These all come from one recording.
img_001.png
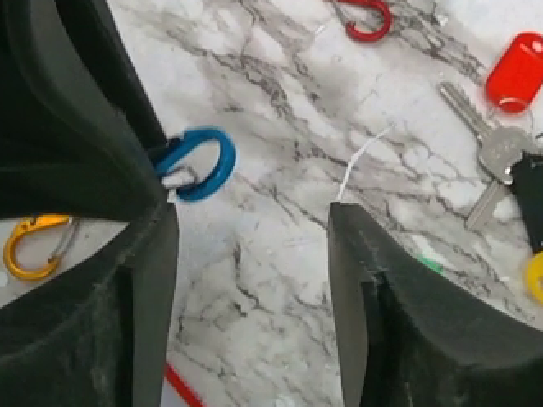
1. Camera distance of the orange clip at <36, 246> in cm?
About 25.6 centimeters
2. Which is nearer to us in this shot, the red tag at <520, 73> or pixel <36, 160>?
Pixel <36, 160>
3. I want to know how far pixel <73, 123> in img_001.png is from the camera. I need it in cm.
About 13.0 centimeters
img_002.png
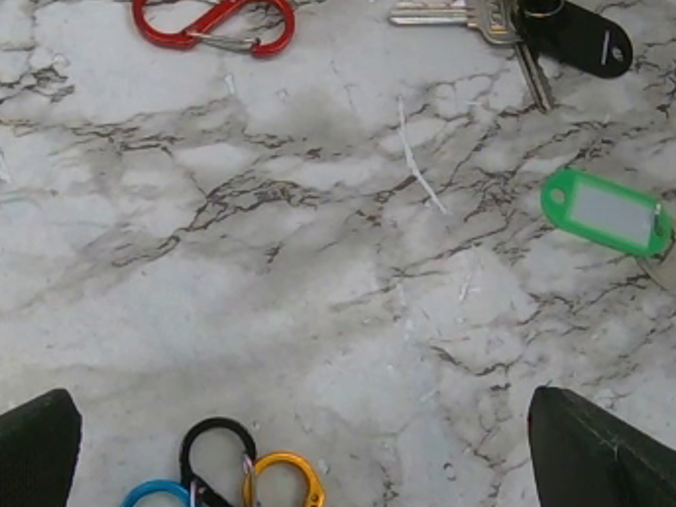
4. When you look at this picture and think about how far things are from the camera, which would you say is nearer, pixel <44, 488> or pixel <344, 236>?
Pixel <44, 488>
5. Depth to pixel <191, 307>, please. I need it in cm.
About 23.3 centimeters
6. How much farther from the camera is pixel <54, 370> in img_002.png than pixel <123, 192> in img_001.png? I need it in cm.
5.4 centimeters
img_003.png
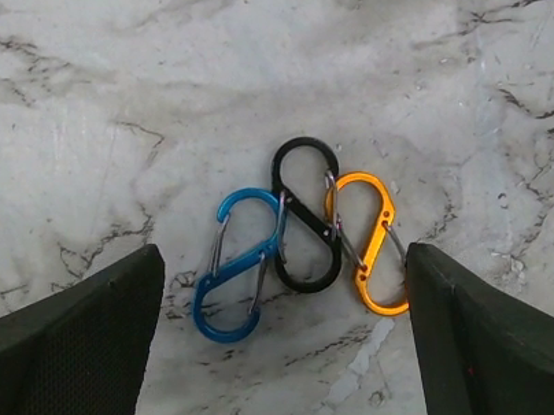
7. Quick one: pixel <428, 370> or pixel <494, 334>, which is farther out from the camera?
Pixel <428, 370>
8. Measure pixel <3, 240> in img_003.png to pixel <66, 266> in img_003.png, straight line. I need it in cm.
About 2.1 centimeters
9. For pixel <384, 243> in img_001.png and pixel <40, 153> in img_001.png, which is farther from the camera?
Pixel <40, 153> in img_001.png
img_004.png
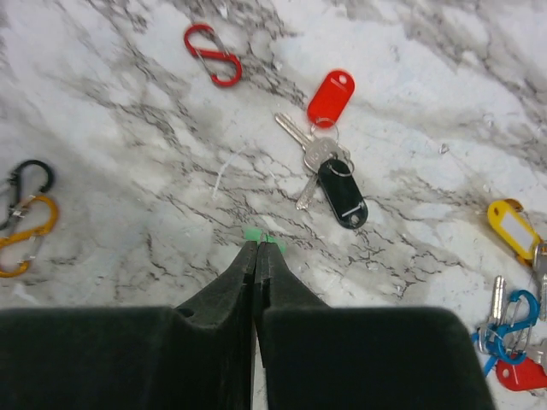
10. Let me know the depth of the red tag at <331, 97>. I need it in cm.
About 23.0 centimeters
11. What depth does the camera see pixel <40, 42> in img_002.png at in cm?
About 24.2 centimeters
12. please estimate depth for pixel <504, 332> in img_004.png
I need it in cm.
About 21.3 centimeters
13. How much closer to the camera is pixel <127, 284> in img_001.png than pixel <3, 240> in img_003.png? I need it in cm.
7.5 centimeters
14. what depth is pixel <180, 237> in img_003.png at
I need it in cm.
About 17.9 centimeters
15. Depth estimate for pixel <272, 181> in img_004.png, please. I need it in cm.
About 22.2 centimeters
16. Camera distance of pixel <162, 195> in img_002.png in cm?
About 23.9 centimeters
